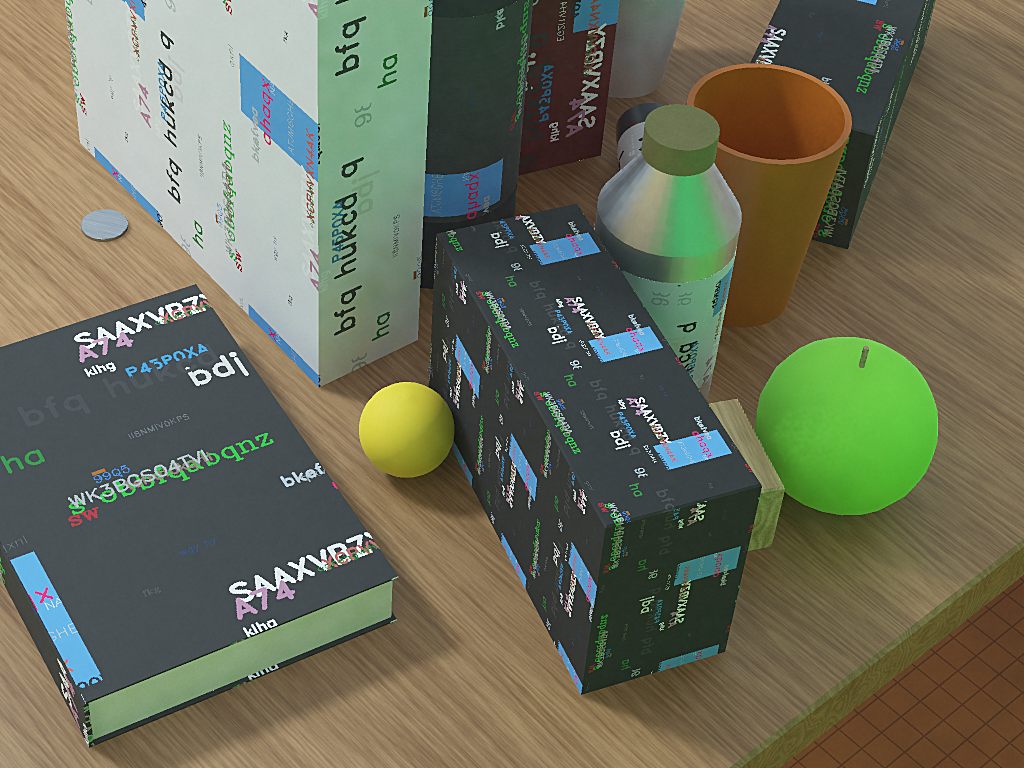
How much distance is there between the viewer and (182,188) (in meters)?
0.914

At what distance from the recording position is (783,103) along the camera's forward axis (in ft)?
2.976

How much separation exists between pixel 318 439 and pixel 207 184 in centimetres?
12.6

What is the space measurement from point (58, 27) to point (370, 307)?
301mm

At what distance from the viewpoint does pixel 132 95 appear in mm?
917

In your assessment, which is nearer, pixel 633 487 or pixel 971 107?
pixel 633 487

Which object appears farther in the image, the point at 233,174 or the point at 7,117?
the point at 7,117

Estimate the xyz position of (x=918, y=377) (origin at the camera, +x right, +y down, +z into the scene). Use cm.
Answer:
(16.6, -0.3, 82.5)

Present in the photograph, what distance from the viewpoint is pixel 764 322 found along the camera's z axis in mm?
932

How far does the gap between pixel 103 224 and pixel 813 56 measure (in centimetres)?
34.6

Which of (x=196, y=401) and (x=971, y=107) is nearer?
(x=196, y=401)

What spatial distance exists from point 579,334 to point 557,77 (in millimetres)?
228

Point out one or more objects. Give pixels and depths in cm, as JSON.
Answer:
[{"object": "coin", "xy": [104, 225], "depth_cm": 94.9}, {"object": "ball", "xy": [406, 429], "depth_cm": 82.2}]

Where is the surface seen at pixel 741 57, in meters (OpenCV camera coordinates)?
(0.123, -0.175, 1.082)

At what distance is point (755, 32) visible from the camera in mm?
1100

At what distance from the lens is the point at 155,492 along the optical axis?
79.9 cm

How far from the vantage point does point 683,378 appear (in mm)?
762

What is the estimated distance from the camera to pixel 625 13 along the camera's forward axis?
1.006 metres
